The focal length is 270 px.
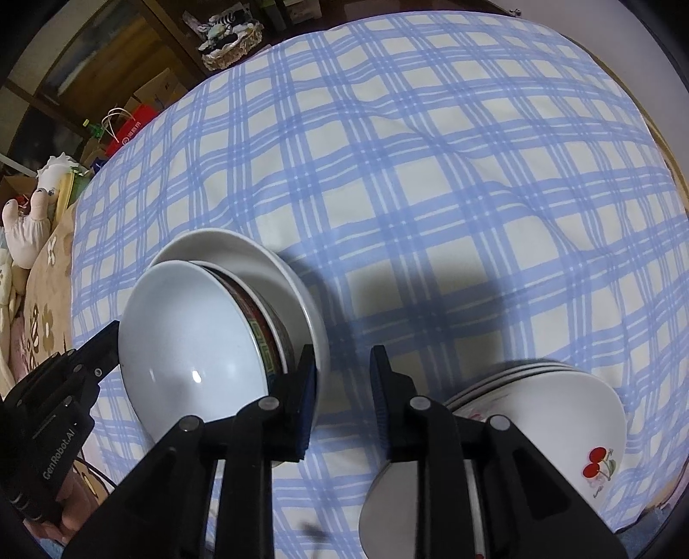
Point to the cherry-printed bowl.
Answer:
(559, 413)

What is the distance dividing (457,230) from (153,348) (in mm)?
196

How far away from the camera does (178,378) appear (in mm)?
133

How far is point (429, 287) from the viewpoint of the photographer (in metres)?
0.14

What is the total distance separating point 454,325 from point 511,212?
0.252ft

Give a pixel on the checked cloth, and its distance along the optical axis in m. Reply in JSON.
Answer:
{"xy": [431, 172], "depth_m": 0.150}

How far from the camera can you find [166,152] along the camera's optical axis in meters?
0.22

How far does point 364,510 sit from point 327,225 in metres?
0.17

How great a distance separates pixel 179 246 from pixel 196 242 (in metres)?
0.01

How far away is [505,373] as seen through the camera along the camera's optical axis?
0.384 ft

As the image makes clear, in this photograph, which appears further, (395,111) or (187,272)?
(395,111)

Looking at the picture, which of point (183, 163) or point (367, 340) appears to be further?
point (183, 163)

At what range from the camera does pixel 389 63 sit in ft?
0.59

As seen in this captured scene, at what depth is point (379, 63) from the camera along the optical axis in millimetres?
183

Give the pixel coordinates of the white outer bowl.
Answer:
[276,275]

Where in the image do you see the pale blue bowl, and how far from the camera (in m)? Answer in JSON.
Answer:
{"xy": [189, 343], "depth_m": 0.134}

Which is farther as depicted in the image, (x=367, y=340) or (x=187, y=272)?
(x=367, y=340)

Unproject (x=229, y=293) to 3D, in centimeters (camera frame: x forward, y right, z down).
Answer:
(10.2, -4.7, 0.3)

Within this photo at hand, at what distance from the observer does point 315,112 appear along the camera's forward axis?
18.1 cm

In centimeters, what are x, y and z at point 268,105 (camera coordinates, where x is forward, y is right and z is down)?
(19.6, -6.9, -16.6)

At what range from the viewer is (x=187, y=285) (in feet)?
0.39
